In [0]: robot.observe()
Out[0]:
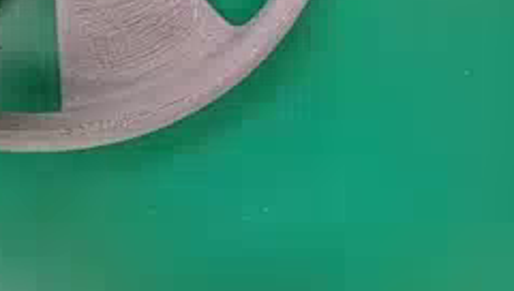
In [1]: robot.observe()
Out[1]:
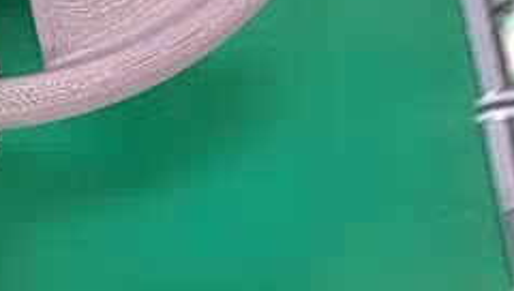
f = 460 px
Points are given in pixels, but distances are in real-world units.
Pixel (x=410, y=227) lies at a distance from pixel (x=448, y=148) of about 0.084 meters.
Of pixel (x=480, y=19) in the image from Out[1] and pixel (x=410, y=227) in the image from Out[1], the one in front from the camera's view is pixel (x=410, y=227) in the image from Out[1].
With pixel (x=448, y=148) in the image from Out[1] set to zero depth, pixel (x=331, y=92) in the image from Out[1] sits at -0.061 meters.
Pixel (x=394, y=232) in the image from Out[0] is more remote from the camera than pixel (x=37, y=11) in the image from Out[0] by 0.089 meters.
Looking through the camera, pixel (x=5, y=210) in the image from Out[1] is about 0.276 meters away.
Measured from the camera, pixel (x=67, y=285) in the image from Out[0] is 0.231 meters away.
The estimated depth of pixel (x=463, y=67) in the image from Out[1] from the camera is 0.457 meters.
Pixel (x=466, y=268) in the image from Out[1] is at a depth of 0.426 meters.
